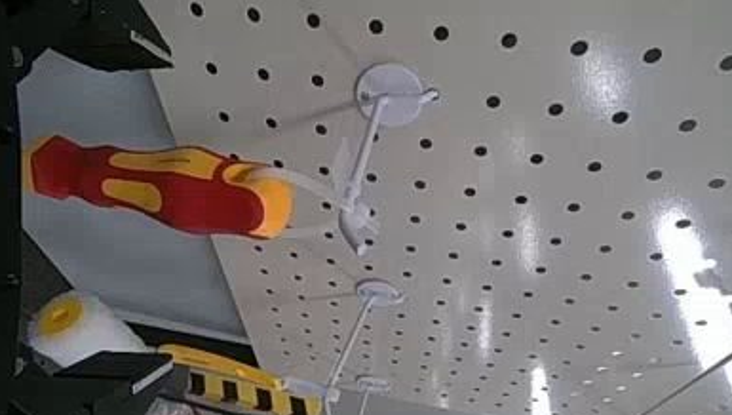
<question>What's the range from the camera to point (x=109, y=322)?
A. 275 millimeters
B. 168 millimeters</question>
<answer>A.</answer>
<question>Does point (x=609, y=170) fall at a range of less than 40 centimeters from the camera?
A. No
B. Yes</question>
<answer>B.</answer>
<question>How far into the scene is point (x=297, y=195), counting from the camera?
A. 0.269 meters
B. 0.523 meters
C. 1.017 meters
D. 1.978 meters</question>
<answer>A.</answer>
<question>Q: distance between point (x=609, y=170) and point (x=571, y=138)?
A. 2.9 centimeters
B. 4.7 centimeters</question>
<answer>A.</answer>
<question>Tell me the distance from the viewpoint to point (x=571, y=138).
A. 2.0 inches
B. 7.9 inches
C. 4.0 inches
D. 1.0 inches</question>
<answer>B.</answer>
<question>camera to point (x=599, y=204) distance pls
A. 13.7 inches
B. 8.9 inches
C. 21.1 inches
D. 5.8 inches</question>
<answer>B.</answer>
